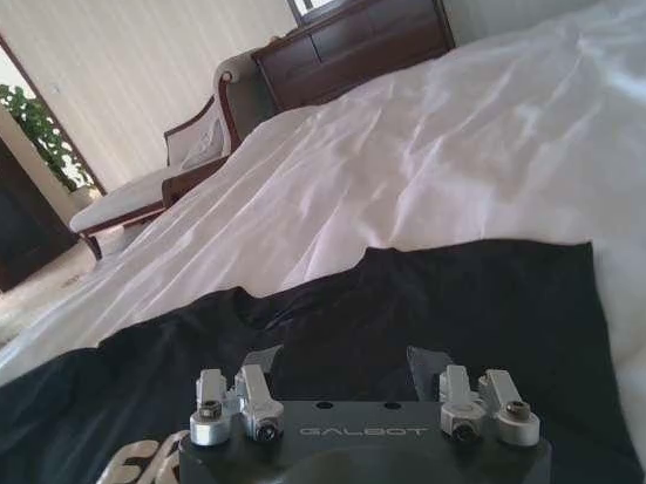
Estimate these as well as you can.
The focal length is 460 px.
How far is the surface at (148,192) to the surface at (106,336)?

296.9 centimetres

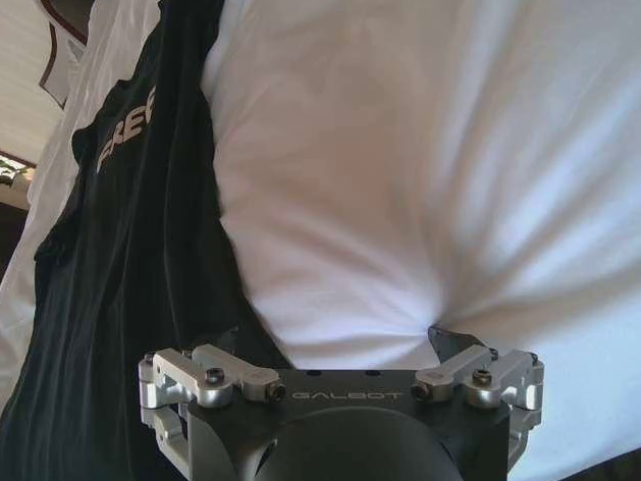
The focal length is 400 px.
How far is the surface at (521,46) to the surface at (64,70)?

402.7 centimetres

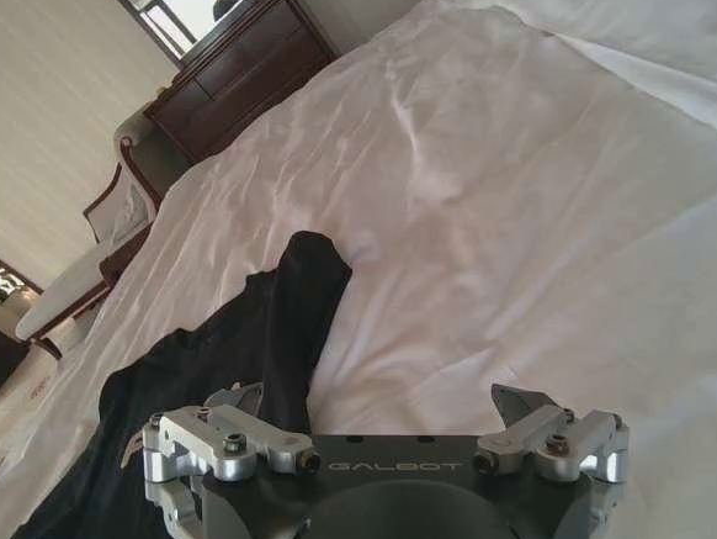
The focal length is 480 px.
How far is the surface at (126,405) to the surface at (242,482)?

64.1 centimetres

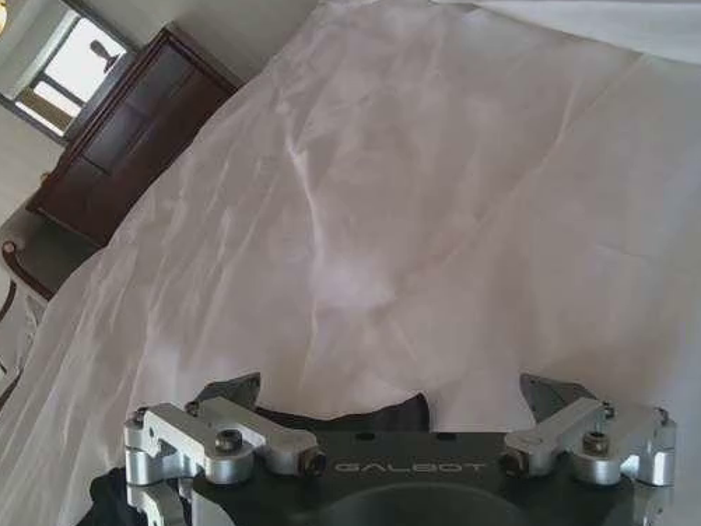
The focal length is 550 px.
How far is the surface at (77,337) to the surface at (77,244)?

242.5 centimetres

